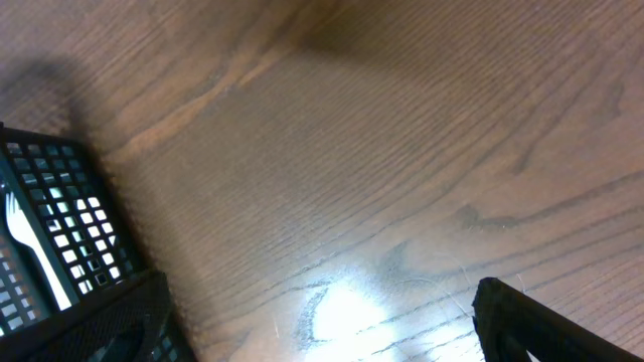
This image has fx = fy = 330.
> Would a move to the left bring the gripper in line with the black container at pixel column 52, row 179?
[A] Yes
[B] No
A
> how far ahead along the gripper direction is the fork at pixel column 21, row 230
[A] 12.3 cm
[B] 26.2 cm
[C] 18.0 cm
[D] 38.2 cm
C
> What's the left-right separation from the fingertips to the fork at pixel column 21, row 230?
[A] left: 27.8 cm
[B] right: 27.8 cm
A
